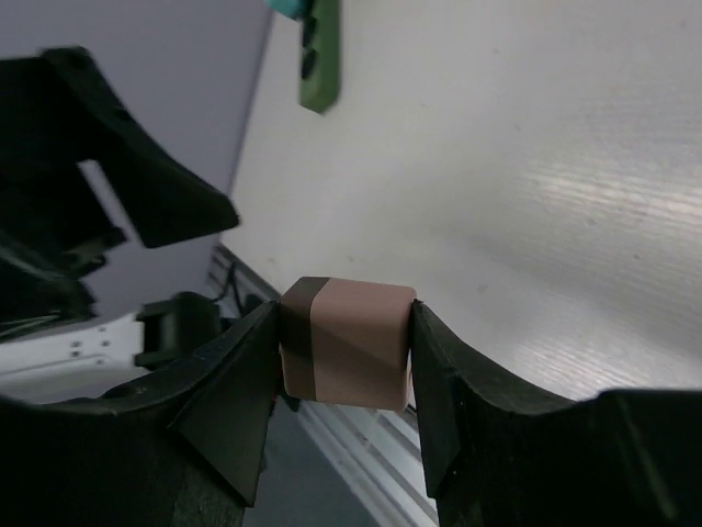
The z-distance from the camera to point column 313, row 423 is 17.5 inches.
The z-distance from the camera to point column 570, row 209 is 10.2 inches.
The z-distance from the camera to point column 657, row 183 is 8.8 inches.
The z-distance from the camera to point column 238, row 387 is 3.8 inches.
The z-distance from the camera to point column 385, row 320 is 5.3 inches.
The z-distance from the camera to point column 203, row 187 is 7.1 inches.
Looking through the camera, point column 360, row 485 is about 14.8 inches away.
